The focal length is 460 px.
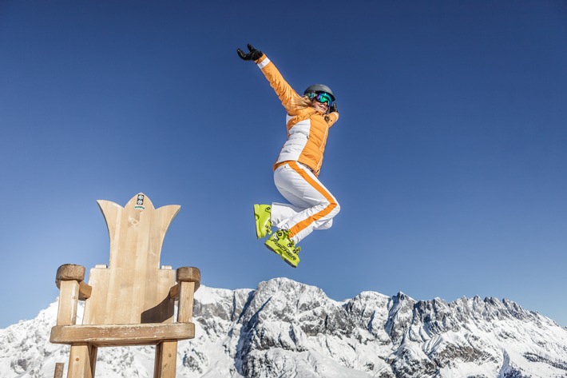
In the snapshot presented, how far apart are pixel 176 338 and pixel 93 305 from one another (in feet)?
4.82

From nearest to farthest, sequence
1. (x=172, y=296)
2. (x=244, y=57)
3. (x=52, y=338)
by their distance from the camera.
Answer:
1. (x=52, y=338)
2. (x=172, y=296)
3. (x=244, y=57)

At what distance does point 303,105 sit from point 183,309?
141 inches

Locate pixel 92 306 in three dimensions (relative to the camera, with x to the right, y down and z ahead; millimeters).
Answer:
(-2241, 1376, 5430)

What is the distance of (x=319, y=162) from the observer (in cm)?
684

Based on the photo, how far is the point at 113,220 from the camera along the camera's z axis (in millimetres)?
5828

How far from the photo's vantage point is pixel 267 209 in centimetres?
659

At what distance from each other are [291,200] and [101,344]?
10.7 ft

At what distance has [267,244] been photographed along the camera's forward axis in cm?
599

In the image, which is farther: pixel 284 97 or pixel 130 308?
pixel 284 97

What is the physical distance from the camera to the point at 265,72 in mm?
6727

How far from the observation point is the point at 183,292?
4.76m

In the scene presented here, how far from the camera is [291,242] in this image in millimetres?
6195

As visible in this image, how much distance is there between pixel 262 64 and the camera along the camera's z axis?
21.8 feet

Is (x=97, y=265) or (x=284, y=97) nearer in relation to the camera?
(x=97, y=265)

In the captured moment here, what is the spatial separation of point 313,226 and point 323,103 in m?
1.94

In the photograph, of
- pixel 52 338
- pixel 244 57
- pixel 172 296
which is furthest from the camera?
pixel 244 57

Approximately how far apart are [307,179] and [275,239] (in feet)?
3.22

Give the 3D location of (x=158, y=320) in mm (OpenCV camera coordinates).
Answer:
(-1499, 1571, 5559)

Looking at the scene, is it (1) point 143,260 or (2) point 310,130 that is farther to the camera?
(2) point 310,130

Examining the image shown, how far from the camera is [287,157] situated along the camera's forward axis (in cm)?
657

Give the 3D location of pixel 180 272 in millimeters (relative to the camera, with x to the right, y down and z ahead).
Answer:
(-1047, 855, 4727)

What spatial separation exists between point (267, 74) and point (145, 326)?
12.8ft
